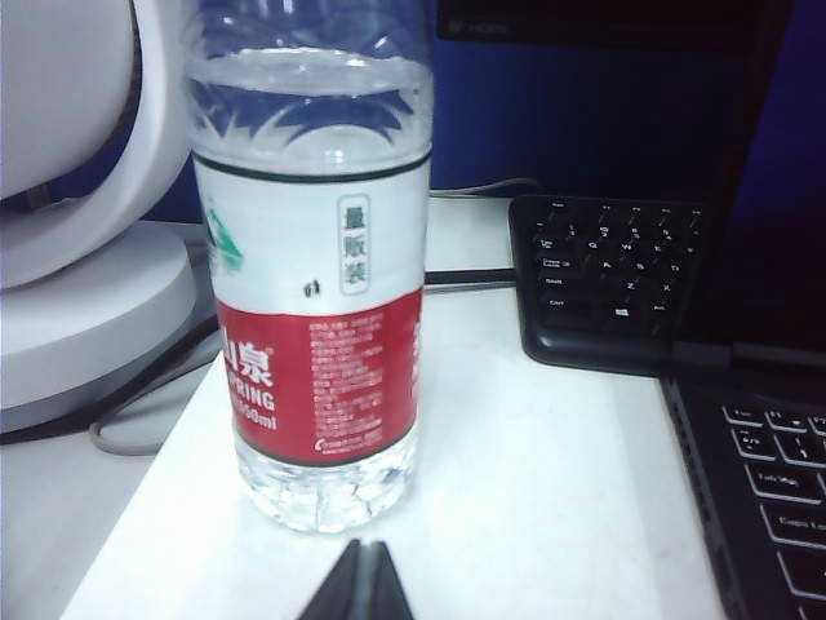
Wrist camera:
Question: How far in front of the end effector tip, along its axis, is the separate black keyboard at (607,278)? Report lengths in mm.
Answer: About 219 millimeters, forward only.

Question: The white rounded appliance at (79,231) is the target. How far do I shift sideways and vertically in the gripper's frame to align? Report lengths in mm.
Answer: Move 180 millimeters left and 38 millimeters down.

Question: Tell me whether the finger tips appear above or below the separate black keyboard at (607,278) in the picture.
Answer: In the picture, the finger tips are below the separate black keyboard at (607,278).

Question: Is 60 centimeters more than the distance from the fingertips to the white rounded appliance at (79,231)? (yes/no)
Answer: Yes

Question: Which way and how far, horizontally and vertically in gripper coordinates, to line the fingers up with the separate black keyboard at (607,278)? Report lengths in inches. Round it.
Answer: Move 4 inches right and 2 inches down.

